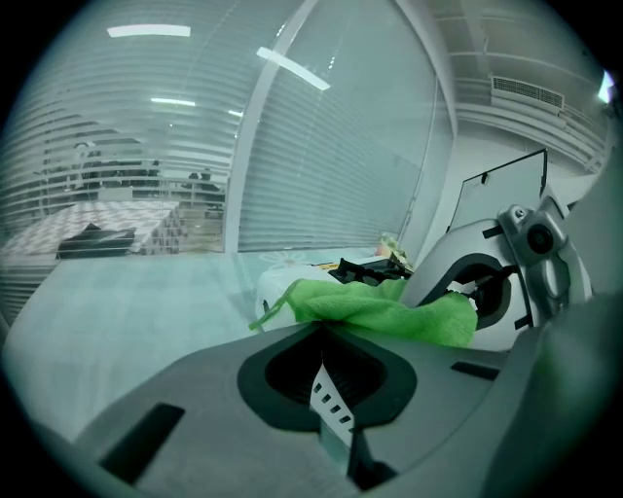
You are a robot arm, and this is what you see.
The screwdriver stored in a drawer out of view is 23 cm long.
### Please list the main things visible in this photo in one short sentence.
The photo shows a green cloth, a pale table, grey gripper devices, window blinds, ceiling lights and a framed white panel.

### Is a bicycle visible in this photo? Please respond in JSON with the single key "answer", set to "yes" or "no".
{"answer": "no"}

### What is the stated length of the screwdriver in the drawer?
23 cm

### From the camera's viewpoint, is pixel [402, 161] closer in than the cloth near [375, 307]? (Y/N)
N.

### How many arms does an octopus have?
An octopus has eight arms.

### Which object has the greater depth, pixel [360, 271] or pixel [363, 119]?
Pixel [363, 119].

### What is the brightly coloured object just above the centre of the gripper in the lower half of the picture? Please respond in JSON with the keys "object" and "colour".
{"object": "cloth", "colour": "green"}

